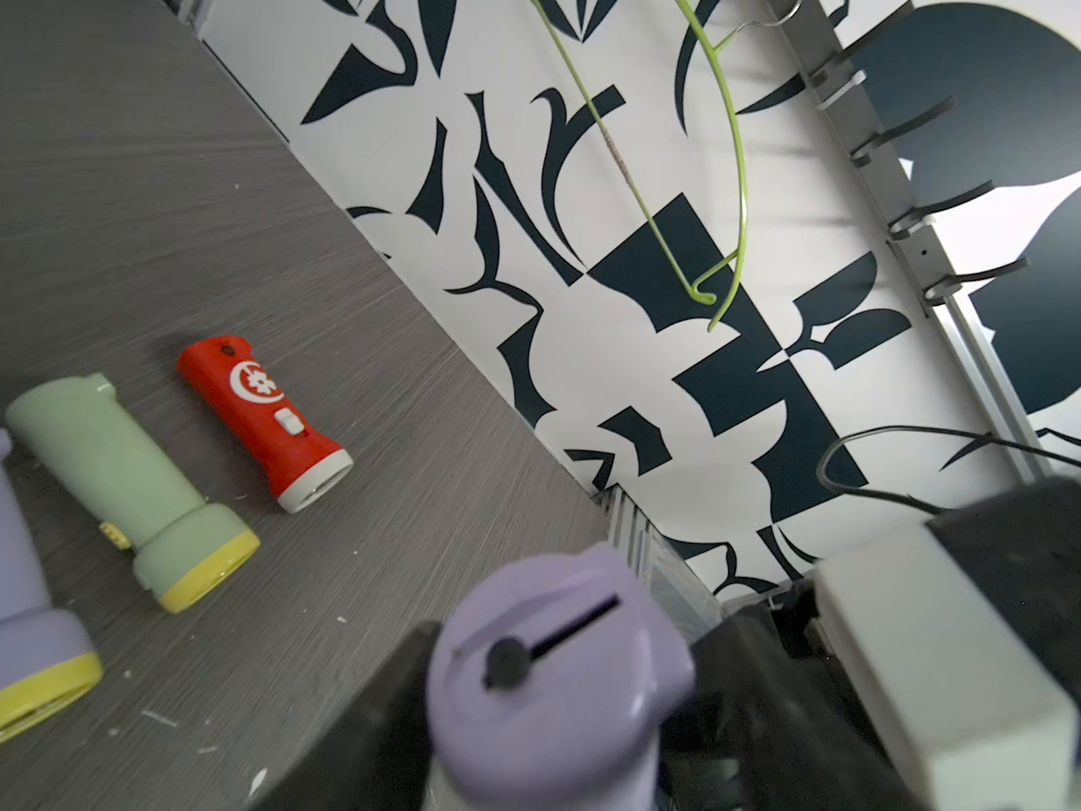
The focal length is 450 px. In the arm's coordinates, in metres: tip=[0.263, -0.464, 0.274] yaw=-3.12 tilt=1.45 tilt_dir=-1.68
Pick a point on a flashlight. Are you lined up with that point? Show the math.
Flashlight: pixel (193, 542)
Spot straight below the gripper: below the picture
Offset right in the picture ≈ -0.059 m
Offset up in the picture ≈ 0.090 m
Picture right, in the arm's axes = (cos(yaw), sin(yaw)) = (cos(-3.12), sin(-3.12)) = (-1.000, -0.022)
Picture up, in the arm's axes = (-sin(yaw), cos(yaw)) = (0.022, -1.000)
Move = offset right × picture right + offset up × picture up = -0.059 × (-1.000, -0.022) + 0.090 × (0.022, -1.000) = (0.061, -0.089) m
New position = tip + move = (0.263, -0.464) + (0.061, -0.089) = (0.324, -0.553) m
Length of the move = √(0.061² + (-0.089)²) = 0.108 m
Lined up (within 0.02 m)? 0.108 ≥ 0.02, so no
